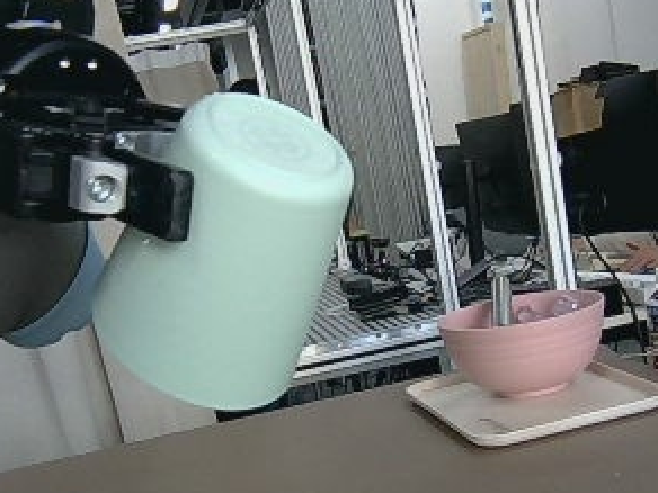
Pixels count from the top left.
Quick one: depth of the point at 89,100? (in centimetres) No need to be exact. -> The camera is 40 cm from the point at 89,100.
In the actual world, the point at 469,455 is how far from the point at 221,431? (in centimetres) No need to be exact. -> Around 41 cm, point to point.
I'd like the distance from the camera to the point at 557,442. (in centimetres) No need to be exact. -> Depth: 101 cm.
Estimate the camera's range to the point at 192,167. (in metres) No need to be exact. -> It's roughly 0.37 m from the lens.
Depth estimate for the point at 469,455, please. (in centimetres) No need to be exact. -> The depth is 102 cm.
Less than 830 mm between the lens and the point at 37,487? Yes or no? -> no
